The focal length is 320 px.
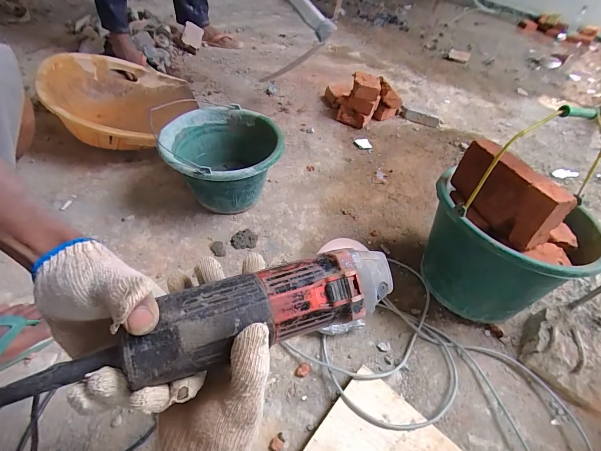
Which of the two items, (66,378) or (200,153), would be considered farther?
(200,153)

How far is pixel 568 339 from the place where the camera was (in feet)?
1.834

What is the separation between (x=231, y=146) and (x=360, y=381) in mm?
578

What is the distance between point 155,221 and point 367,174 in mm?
570

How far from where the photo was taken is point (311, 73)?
119.7cm

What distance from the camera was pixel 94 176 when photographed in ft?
2.538

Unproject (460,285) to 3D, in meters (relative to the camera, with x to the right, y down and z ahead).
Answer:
(0.300, 0.111, 0.594)

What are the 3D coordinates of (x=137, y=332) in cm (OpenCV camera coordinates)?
(-10.4, 6.8, 20.5)

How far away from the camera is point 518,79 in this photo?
1430 mm

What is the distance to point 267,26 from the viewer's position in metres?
1.405

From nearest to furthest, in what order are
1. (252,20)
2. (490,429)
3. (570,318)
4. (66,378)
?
1. (66,378)
2. (490,429)
3. (570,318)
4. (252,20)

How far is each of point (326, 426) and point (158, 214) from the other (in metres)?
0.546

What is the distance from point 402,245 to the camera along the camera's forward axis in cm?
77.0

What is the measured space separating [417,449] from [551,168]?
96.7 cm

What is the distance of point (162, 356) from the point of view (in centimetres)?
21.4

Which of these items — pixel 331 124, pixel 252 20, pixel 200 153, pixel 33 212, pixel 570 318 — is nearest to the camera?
pixel 33 212

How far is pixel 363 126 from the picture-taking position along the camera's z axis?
1.035 metres

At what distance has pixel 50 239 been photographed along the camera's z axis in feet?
0.875

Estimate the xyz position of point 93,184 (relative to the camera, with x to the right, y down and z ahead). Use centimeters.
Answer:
(-48.7, -9.6, 75.4)

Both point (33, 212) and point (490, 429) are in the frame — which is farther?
point (490, 429)

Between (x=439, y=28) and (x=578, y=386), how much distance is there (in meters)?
1.630

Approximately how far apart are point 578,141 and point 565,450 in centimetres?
105.7

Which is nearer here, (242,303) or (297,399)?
(242,303)
